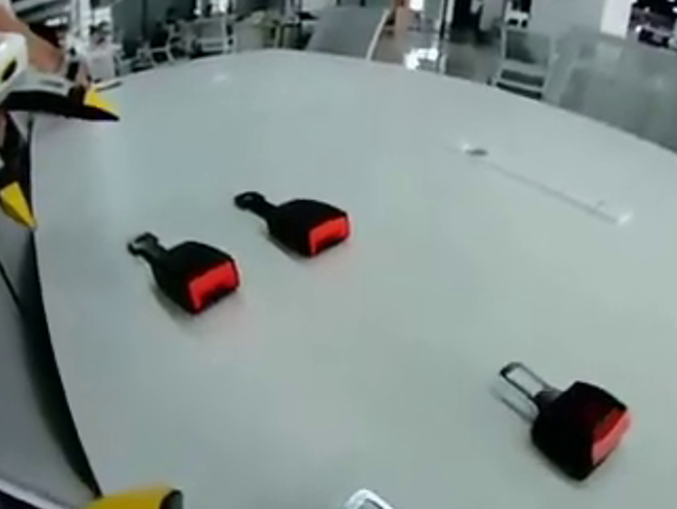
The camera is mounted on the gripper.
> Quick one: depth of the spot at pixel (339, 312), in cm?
33.3cm
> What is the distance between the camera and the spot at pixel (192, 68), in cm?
153.5cm
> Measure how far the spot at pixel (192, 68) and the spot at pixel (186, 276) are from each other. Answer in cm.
148.5cm
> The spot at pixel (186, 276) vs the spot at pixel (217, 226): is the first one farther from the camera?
no
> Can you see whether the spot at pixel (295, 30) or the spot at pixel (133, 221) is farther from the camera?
the spot at pixel (295, 30)
